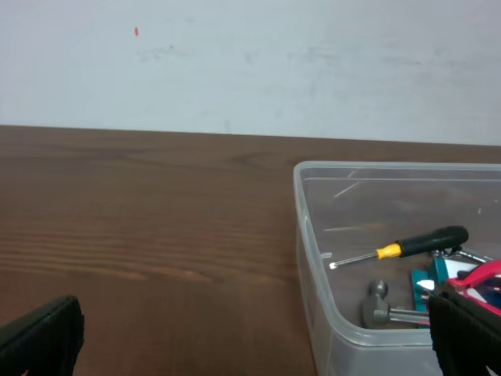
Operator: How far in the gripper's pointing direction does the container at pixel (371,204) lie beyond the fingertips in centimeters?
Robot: 24.0
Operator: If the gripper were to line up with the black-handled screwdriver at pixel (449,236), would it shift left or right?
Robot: right
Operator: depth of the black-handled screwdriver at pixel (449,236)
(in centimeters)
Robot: 34.1
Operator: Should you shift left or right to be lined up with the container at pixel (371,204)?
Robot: right
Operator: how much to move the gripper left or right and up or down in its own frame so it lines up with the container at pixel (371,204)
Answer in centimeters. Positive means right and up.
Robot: 10.8, -9.8
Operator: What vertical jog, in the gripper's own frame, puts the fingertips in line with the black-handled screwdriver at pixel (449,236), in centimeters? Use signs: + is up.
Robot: -12.2
